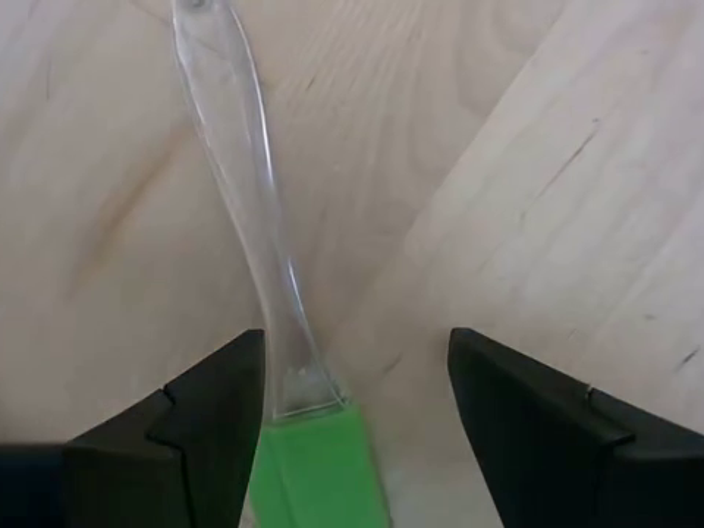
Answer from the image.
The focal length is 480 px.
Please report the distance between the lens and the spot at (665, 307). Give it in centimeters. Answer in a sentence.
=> From where the picture was taken, the spot at (665, 307) is about 11.0 cm away.
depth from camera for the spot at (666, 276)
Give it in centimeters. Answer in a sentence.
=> The depth of the spot at (666, 276) is 11.0 cm.
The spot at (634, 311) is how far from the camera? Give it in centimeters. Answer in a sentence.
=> The distance between the lens and the spot at (634, 311) is 11.0 cm.
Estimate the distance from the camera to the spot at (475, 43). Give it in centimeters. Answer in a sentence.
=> In this image, the depth of the spot at (475, 43) is roughly 11.2 cm.
